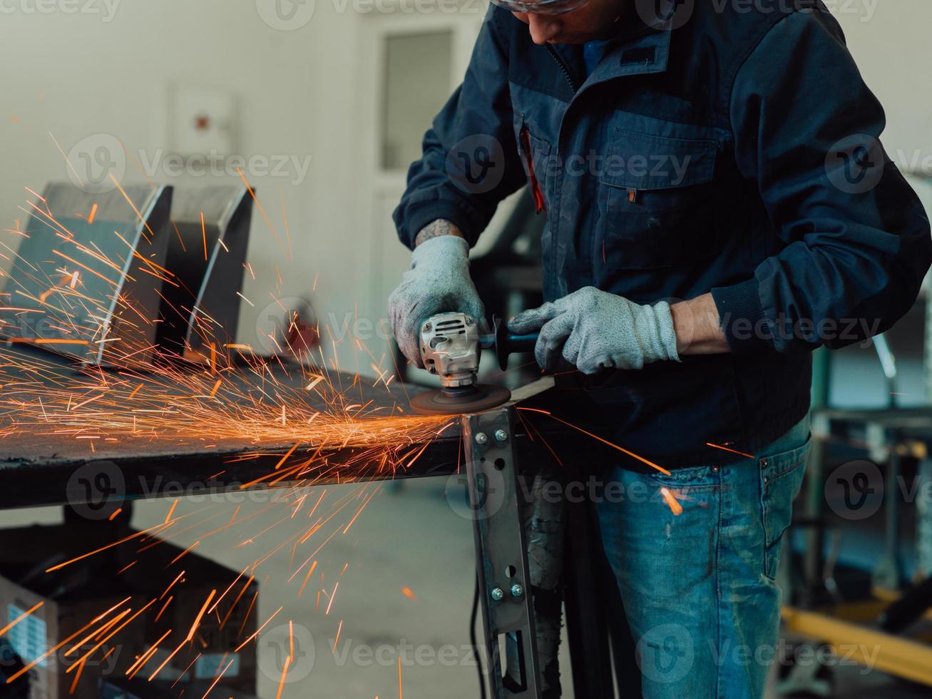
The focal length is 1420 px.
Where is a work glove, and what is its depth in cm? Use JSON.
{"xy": [600, 331], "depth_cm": 163.9}
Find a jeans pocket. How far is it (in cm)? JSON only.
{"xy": [780, 498], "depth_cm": 173.8}
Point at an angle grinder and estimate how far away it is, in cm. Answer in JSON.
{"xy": [462, 364], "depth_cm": 169.1}
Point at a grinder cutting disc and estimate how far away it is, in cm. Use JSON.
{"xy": [460, 400], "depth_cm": 171.2}
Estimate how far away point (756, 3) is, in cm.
161.4
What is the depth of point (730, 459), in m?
1.692
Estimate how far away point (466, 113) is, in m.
1.940
